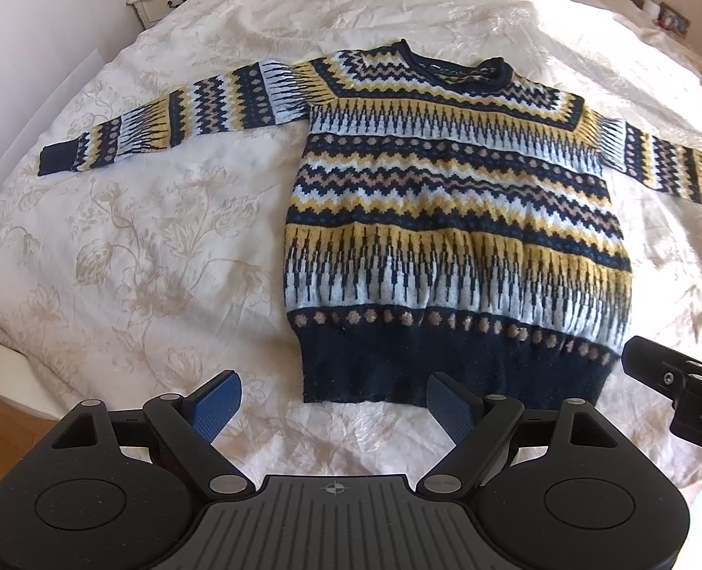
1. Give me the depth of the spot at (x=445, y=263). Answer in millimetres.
314 mm from the camera.
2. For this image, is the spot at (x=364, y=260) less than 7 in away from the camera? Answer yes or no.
no
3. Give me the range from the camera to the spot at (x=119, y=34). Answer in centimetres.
About 109.6 cm from the camera.
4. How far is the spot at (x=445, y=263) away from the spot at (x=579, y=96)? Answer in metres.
Best guess: 0.413 m.
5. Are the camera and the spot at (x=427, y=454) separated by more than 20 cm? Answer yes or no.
yes
